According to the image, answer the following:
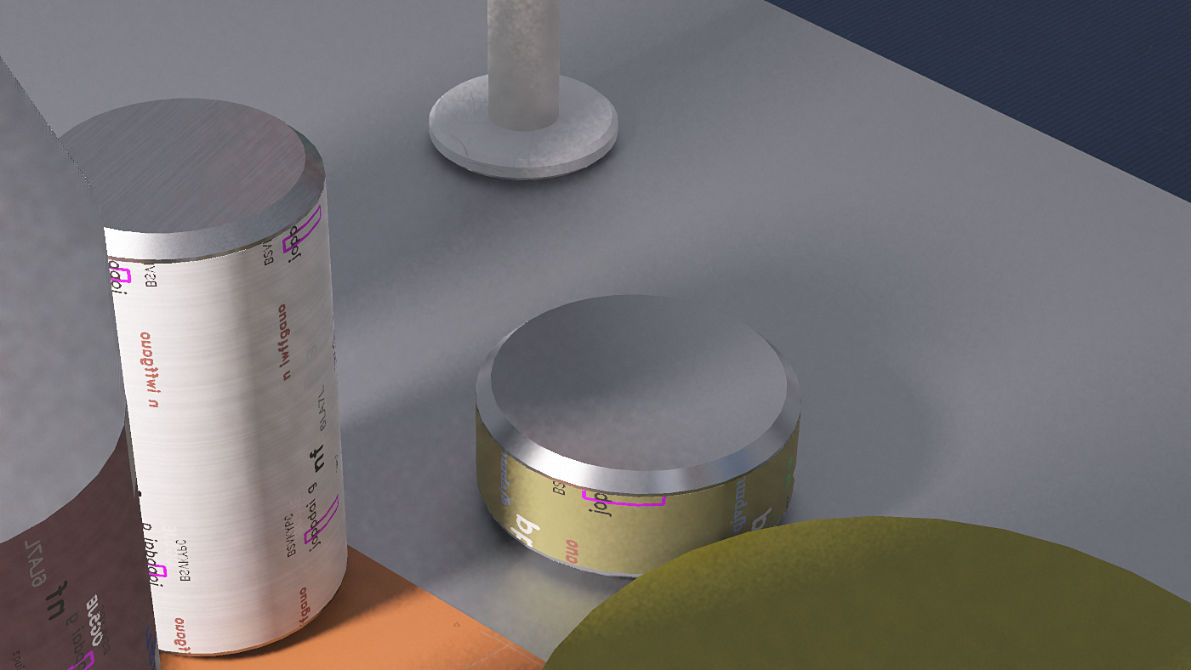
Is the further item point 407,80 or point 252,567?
point 407,80

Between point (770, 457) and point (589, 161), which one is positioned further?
point (589, 161)

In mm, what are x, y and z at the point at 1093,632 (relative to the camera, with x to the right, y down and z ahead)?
(120, 72, 534)

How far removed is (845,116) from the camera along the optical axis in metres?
0.759

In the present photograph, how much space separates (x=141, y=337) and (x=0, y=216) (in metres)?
0.154

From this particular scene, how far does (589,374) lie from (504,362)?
2.3cm

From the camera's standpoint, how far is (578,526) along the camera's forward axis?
0.552m

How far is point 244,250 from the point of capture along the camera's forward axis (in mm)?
470

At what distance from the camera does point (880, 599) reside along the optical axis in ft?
1.783

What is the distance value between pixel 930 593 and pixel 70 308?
0.273 metres

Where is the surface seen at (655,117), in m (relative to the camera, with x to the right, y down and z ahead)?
(0.020, -0.074, 0.756)

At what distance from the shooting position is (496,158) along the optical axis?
2.352 ft

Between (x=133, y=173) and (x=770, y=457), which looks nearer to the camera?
(x=133, y=173)

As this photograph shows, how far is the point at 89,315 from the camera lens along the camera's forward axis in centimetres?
34.3

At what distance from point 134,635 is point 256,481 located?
0.408 ft

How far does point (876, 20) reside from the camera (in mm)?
2802

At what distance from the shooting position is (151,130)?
500 mm
